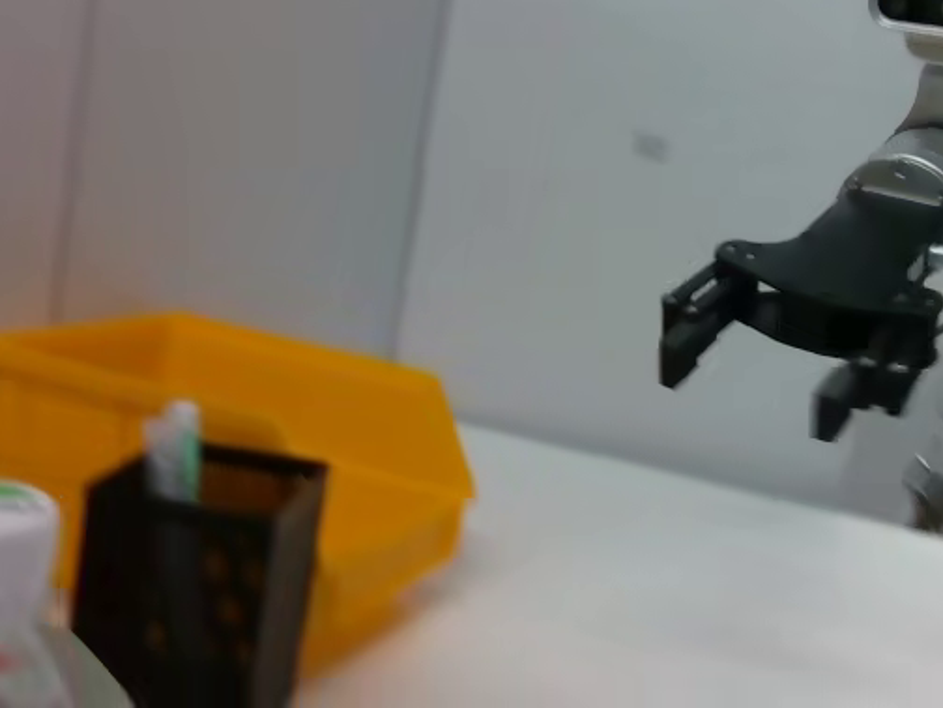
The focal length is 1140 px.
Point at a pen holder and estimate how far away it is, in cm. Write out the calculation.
Location: (193, 587)
Edges: (80, 563), (307, 593)
Apparent size = √((307 - 80)² + (593 - 563)²) = 229 px
Physical size ≈ 8.6 cm
Depth = focal length · physical size / apparent size = 1140 · 8.6 / 229 = 42.8 cm
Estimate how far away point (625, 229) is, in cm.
96.2
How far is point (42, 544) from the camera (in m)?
0.21
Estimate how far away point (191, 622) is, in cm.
41.7
